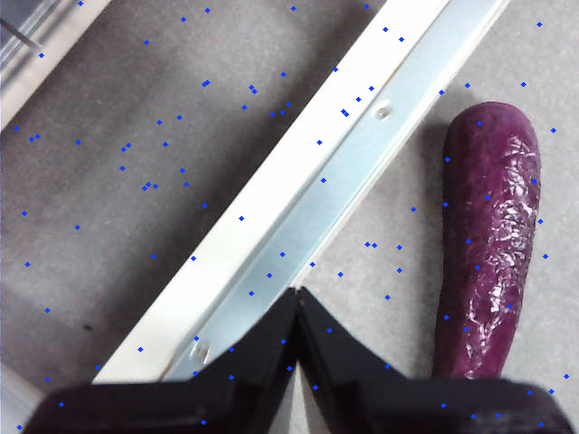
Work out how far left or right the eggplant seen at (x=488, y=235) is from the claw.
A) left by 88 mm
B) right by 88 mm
B

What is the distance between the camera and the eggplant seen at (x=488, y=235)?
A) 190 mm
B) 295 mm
A

